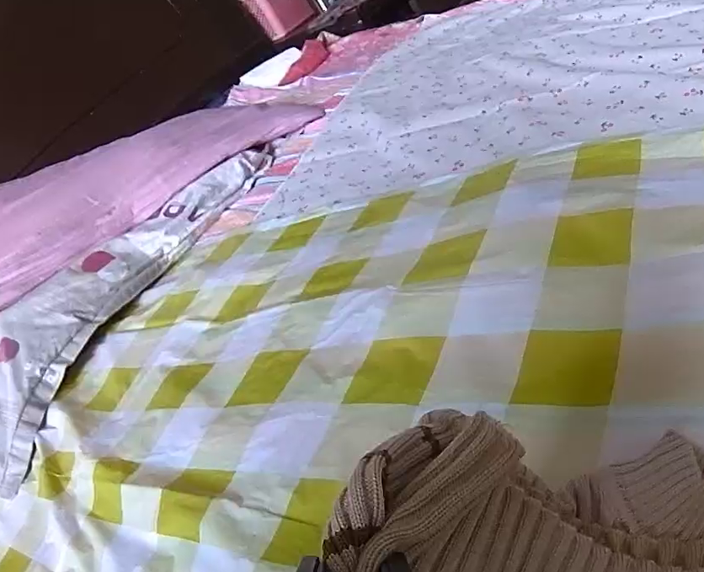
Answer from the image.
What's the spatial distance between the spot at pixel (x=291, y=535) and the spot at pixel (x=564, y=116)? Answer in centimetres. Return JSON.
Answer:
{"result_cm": 46.3}
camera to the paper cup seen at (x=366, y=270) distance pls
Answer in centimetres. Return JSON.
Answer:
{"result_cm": null}
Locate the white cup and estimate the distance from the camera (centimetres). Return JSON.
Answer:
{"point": null, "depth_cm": null}
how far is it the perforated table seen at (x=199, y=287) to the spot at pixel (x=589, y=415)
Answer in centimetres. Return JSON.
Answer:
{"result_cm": null}
